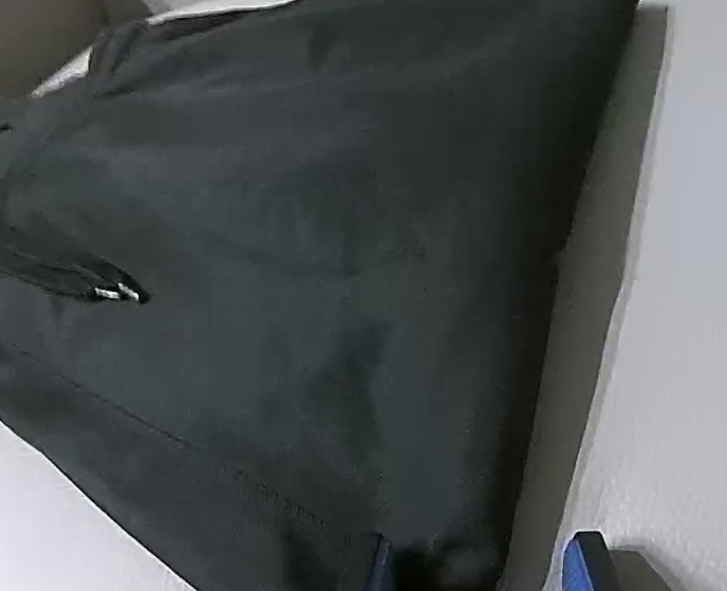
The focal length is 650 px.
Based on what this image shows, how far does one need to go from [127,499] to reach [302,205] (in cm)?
9.6

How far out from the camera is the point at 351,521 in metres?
0.131

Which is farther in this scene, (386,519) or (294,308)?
(294,308)

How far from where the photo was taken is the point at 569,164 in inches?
7.31

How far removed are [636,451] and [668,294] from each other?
4.6 centimetres

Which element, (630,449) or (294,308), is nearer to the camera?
(630,449)

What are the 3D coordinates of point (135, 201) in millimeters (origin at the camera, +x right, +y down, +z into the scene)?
(-84, -36, 230)

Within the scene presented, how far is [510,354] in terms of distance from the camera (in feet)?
0.466

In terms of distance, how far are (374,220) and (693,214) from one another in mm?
90

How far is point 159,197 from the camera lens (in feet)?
0.736

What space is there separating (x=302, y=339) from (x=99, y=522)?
76 mm

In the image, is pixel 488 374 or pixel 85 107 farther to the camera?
pixel 85 107

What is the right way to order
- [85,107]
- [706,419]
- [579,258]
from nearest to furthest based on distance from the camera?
[706,419]
[579,258]
[85,107]

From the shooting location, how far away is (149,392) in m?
0.174

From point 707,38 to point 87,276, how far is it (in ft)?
0.873

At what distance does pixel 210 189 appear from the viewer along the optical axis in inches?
8.37

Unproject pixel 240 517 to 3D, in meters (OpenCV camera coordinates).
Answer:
(-0.029, 0.049, 0.139)

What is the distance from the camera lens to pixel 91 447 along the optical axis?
6.74 inches

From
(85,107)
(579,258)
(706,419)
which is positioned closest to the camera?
(706,419)

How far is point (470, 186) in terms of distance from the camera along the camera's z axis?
0.176 m

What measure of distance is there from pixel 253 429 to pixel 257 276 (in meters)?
0.050

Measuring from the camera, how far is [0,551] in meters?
0.168

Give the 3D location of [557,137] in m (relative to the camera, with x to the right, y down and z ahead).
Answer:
(0.057, -0.049, 0.189)
